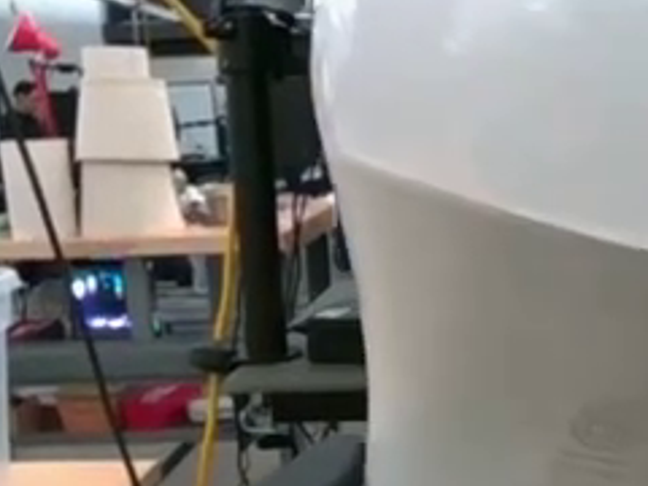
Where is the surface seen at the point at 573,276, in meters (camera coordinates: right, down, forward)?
(0.025, 0.003, 0.084)

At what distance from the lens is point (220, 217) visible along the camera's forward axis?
7.906 ft

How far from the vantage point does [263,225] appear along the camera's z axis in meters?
1.012

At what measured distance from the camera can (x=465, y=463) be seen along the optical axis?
10.2cm

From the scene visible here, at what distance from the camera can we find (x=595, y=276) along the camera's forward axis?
83mm

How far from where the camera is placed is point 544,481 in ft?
0.327

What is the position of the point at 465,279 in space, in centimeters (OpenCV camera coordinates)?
(1.5, 0.4, 8.9)

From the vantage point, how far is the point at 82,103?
7.549 ft

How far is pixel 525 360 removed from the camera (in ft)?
0.300

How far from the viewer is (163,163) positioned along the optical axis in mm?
2322

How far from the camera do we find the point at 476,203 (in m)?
0.084
